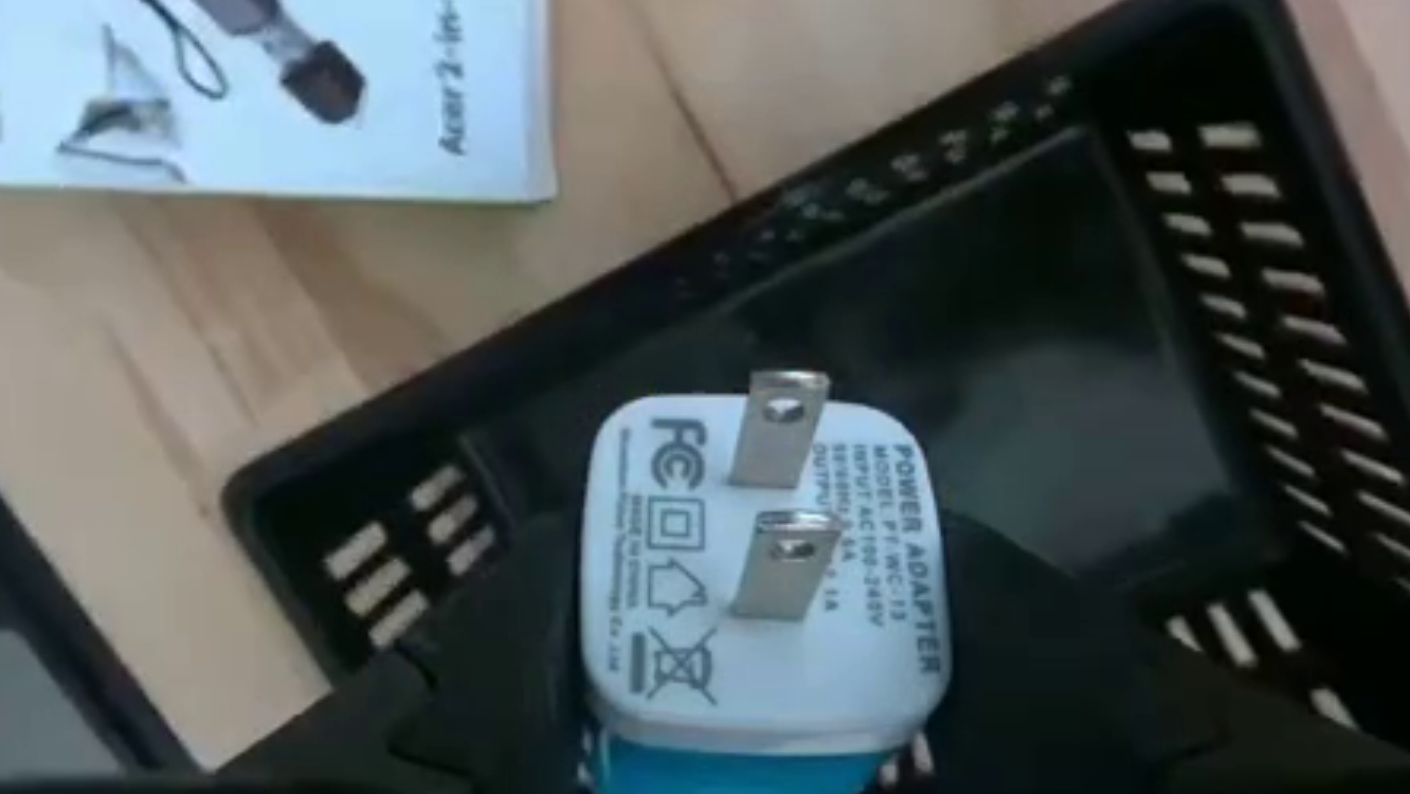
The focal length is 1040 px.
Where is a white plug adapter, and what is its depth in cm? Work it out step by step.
Pixel: (760, 525)
Edge pixels: (582, 613), (943, 586)
Size in the image = sqrt((943 - 582)**2 + (613 - 586)**2) = 362 px
Actual size ~ 3.2 cm
Depth = focal length * actual size / size in the image = 1040 * 3.2 / 362 = 9.2 cm
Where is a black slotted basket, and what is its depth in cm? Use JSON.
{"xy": [1071, 271], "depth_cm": 18.8}
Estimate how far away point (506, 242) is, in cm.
19.5
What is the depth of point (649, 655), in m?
0.09
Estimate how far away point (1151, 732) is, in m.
0.07
